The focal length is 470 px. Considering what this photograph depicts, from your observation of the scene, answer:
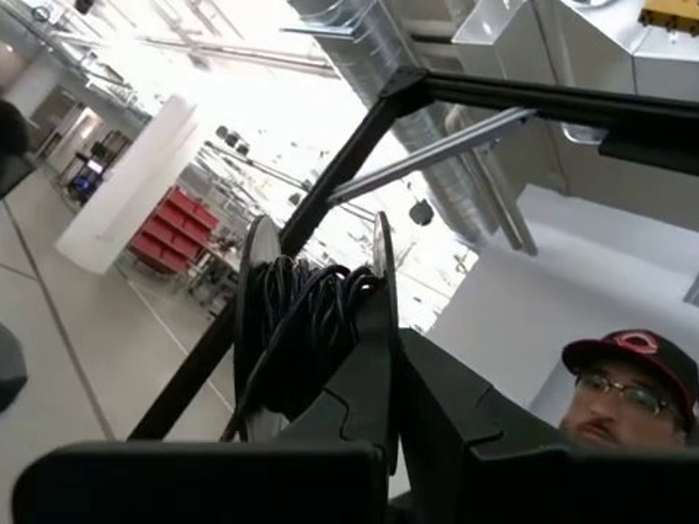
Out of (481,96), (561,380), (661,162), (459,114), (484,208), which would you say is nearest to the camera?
(661,162)

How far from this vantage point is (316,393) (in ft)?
0.364

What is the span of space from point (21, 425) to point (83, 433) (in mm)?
346

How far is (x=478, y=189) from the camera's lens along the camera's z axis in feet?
11.677

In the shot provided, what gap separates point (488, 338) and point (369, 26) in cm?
216.5

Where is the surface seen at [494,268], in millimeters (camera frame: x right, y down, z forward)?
(1091, 50, 3568)

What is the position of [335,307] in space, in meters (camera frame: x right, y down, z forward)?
(-0.003, 0.011, 0.112)

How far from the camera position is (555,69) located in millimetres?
1700

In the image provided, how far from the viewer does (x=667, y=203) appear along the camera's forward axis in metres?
2.859

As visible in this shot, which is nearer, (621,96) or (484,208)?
(621,96)

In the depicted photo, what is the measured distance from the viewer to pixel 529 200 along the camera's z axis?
3.651 meters

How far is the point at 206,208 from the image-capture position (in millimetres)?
5332

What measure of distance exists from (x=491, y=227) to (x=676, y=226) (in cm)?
123.3

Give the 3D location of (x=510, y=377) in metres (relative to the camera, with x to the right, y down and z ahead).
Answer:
(1.067, 0.769, 3.130)

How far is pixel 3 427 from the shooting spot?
2.325 meters

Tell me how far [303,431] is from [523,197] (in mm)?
3904

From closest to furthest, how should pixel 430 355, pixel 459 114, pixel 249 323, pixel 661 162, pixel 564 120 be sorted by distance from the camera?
pixel 430 355 < pixel 249 323 < pixel 661 162 < pixel 564 120 < pixel 459 114

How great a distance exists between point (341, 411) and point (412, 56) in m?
3.110

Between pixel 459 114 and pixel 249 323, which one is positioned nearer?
pixel 249 323

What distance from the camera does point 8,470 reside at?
2103mm

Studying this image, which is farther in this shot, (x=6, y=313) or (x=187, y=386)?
(x=6, y=313)

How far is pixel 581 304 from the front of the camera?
3.079 m

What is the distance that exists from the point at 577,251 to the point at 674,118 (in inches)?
121.42
